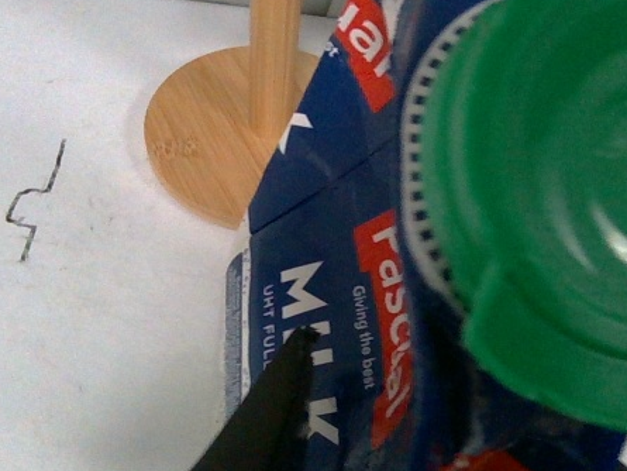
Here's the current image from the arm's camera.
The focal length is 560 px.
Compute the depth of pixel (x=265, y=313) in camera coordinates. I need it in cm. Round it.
12
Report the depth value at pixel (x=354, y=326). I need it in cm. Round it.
11
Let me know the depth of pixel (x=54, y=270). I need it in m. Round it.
0.25
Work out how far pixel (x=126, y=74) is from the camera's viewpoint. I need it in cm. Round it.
32
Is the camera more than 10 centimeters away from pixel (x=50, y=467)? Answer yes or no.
yes
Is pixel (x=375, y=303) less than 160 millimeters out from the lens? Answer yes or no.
yes
